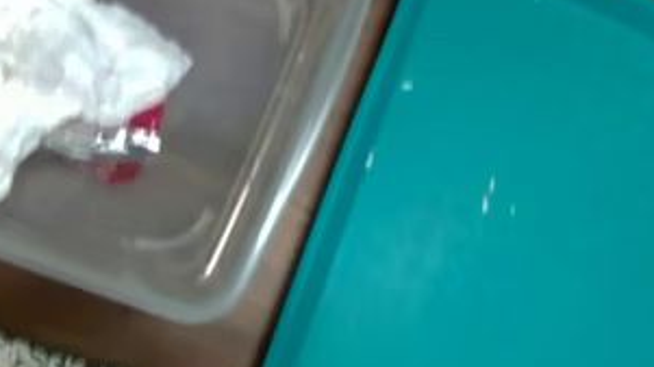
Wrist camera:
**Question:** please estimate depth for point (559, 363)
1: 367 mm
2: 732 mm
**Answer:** 1: 367 mm

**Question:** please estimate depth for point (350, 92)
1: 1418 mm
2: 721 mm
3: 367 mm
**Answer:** 3: 367 mm

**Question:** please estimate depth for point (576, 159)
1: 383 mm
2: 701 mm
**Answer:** 1: 383 mm

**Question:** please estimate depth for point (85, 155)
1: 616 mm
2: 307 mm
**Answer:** 2: 307 mm

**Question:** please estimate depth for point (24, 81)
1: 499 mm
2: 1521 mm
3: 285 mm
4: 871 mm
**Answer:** 3: 285 mm

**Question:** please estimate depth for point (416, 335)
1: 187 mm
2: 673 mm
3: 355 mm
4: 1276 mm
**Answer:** 3: 355 mm

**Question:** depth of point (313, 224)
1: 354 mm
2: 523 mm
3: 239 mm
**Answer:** 1: 354 mm

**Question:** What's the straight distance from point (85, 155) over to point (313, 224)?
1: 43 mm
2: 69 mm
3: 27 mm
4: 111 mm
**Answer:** 4: 111 mm

